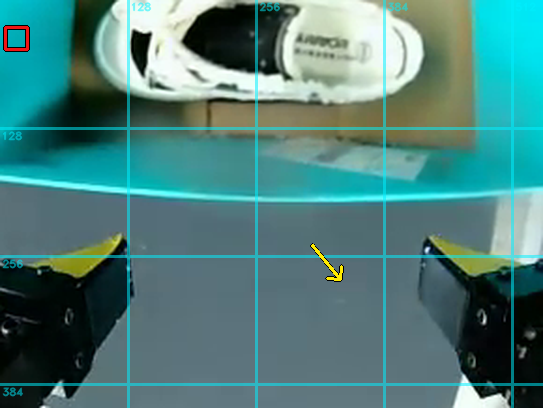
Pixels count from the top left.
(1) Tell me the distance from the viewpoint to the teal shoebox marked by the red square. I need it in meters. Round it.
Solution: 0.23
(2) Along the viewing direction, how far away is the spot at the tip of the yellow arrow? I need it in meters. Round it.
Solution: 0.38
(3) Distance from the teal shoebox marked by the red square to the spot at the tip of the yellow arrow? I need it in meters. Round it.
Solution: 0.35
